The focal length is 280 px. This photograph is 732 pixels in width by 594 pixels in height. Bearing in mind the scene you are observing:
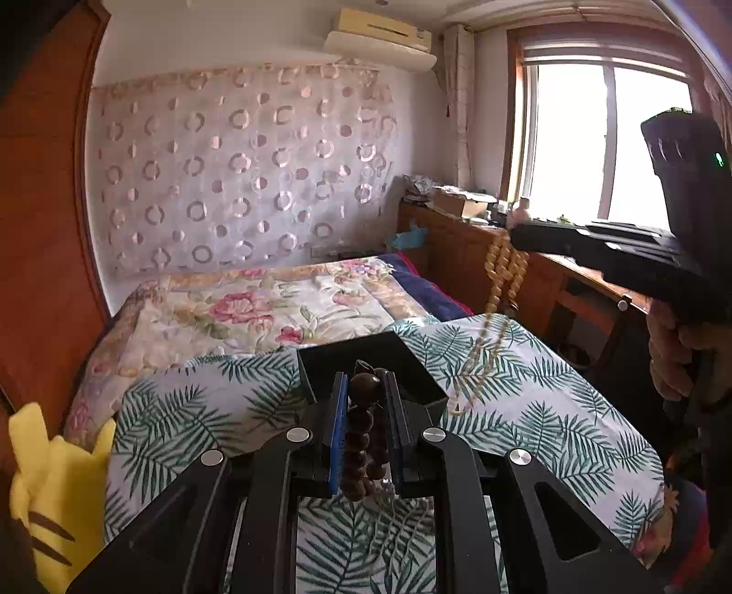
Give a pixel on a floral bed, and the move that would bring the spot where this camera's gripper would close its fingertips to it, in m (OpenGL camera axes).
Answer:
(256, 306), offset (-0.432, 0.050, -0.933)

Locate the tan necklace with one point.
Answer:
(501, 274)

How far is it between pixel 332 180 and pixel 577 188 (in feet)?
5.730

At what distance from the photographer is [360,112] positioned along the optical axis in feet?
5.697

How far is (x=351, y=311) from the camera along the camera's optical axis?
1.082m

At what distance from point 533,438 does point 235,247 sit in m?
2.064

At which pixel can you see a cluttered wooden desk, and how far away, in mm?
(456, 223), 1721 mm

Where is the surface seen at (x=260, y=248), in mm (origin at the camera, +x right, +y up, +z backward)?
(-784, 461, -1957)

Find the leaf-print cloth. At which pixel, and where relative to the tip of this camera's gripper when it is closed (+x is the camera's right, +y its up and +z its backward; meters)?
[549, 402], offset (0.264, -0.097, -0.194)

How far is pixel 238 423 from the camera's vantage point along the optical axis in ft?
0.917

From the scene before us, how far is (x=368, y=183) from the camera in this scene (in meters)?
2.047

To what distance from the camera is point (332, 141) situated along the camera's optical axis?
5.846 feet

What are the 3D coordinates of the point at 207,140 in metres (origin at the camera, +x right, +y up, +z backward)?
(-1.057, 1.140, -1.413)

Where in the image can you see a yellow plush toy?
[55, 475]

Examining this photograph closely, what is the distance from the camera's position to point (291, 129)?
5.331 ft

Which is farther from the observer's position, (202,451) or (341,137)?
(341,137)

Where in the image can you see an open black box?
(362, 354)

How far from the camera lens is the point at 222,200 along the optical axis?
5.457 ft

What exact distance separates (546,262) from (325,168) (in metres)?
1.597

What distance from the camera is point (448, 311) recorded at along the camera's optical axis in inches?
43.94

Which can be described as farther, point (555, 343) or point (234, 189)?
point (234, 189)

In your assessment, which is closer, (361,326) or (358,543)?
(358,543)

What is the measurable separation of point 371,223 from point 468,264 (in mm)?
897
